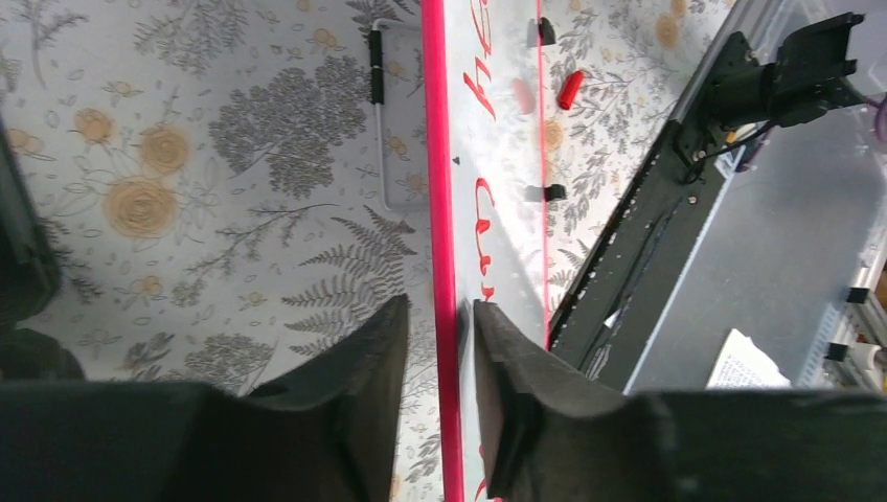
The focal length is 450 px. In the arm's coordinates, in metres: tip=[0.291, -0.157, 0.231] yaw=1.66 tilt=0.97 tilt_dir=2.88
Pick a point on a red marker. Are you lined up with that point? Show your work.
Red marker: at (574, 81)
Going straight down, the gripper lands at: (439, 312)
Error right in the picture: about 0.251 m
Error up in the picture: about 0.198 m
Picture right, in the arm's axes = (cos(yaw), sin(yaw)) = (cos(1.66), sin(1.66)) = (-0.089, 0.996)
Picture up, in the arm's axes = (-sin(yaw), cos(yaw)) = (-0.996, -0.089)
Move = error right * picture right + error up * picture up = 0.251 * (-0.089, 0.996) + 0.198 * (-0.996, -0.089) = (-0.220, 0.232) m
Goal = tip + move = (0.291, -0.157) + (-0.220, 0.232) = (0.071, 0.075) m
Length of the move = sqrt((-0.220)^2 + 0.232^2) = 0.320 m
Lined up (within 0.02 m)? 0.320 >= 0.02, so no
